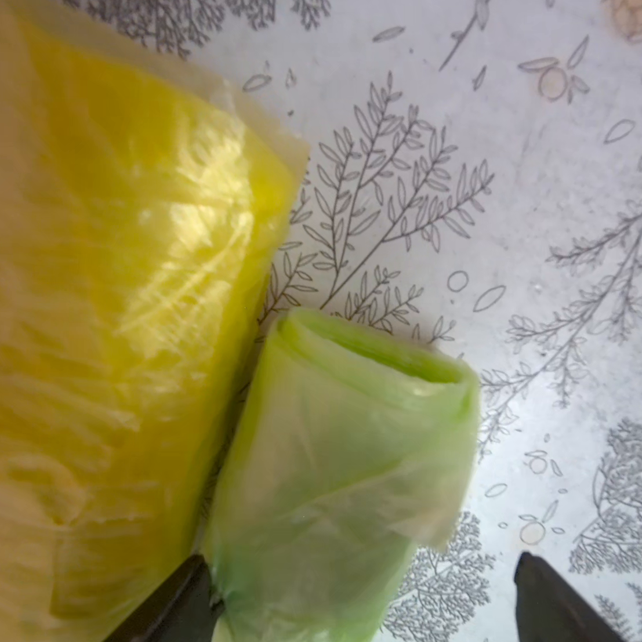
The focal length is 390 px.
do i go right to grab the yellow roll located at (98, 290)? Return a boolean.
False
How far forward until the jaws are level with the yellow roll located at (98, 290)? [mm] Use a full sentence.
The along-axis distance from the fingertips to the yellow roll located at (98, 290) works out to 8 mm.
